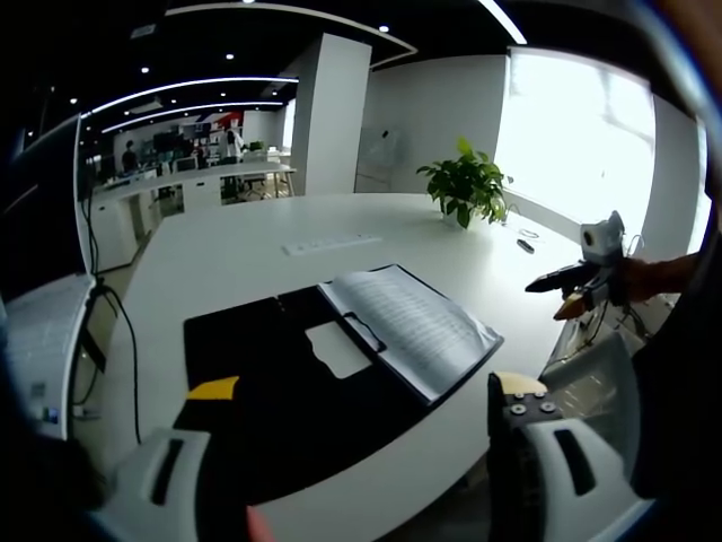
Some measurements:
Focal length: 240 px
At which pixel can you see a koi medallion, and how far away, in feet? not in view
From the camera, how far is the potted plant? 2.7 feet
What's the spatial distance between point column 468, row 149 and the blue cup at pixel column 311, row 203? not in frame
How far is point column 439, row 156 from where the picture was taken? 8.8 feet
